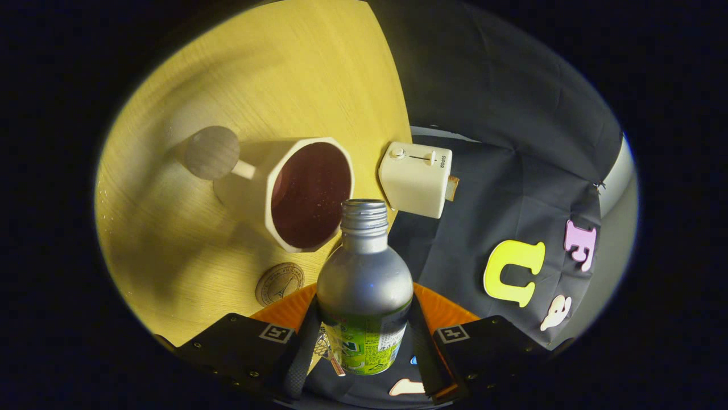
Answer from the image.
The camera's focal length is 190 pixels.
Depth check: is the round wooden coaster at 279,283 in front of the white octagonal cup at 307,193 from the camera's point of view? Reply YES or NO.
NO

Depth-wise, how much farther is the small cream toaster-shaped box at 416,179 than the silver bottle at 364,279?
0.279m

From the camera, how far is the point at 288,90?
0.155m

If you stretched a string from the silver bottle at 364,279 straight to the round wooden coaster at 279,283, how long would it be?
0.186m

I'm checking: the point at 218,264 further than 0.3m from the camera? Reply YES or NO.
NO

